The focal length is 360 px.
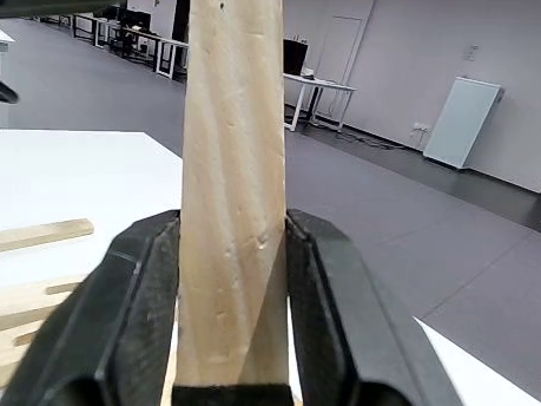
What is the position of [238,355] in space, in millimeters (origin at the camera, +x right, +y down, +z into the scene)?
(-8, 37, 87)

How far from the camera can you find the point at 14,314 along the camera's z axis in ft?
0.852

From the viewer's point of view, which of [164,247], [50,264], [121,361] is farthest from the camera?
[50,264]

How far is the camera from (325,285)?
0.066 m

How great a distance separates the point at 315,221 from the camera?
0.089 metres

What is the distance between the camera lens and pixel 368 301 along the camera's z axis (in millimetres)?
63

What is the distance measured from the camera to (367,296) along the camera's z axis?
0.064 m

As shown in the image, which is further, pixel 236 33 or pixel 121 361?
pixel 236 33

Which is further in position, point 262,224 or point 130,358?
point 262,224

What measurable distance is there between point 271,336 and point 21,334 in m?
0.260

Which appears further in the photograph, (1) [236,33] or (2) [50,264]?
(2) [50,264]

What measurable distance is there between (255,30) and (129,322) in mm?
80

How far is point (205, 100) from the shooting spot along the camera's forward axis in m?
0.095

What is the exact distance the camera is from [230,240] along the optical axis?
3.56 inches

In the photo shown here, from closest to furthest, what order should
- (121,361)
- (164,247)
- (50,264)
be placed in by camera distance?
(121,361) → (164,247) → (50,264)

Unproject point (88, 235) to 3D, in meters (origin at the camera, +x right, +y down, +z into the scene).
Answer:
(-0.216, 0.039, 0.408)

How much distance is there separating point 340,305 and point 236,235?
0.037 m

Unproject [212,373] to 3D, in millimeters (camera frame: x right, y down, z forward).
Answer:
(-14, 41, 85)

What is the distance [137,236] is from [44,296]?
0.275 metres

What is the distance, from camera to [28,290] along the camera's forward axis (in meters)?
0.285

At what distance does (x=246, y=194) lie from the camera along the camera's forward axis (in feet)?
0.304
